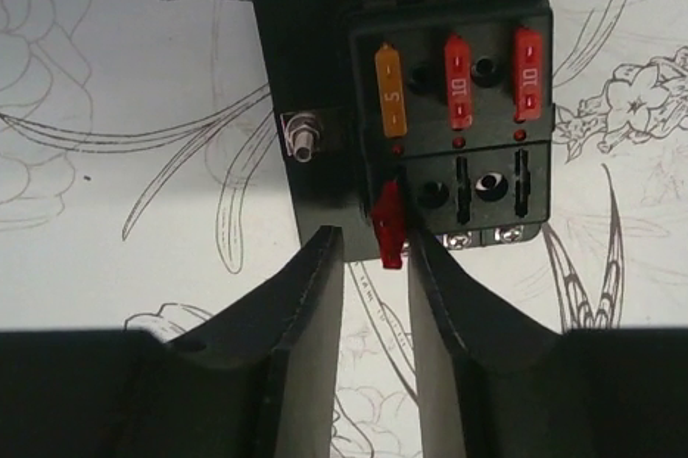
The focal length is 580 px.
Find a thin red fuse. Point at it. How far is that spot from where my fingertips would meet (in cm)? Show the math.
Where the fingertips would meet: at (356, 239), depth ~ 15.0 cm
Thin red fuse: at (457, 49), depth ~ 12.5 cm
Forward = object depth - fingertip depth = 12.5 - 15.0 = -2.5 cm
Right of the fingertips ~ 2.3 cm
Down from the fingertips ~ -4.4 cm
Straight-line distance = sqrt(forward**2 + right**2 + down**2) = sqrt((-2.5)**2 + 2.3**2 + (-4.4)**2) = 5.6 cm
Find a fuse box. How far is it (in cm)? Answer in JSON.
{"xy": [407, 53], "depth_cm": 12.9}
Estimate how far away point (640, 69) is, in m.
0.156
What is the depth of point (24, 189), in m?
0.162
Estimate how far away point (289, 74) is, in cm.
14.8
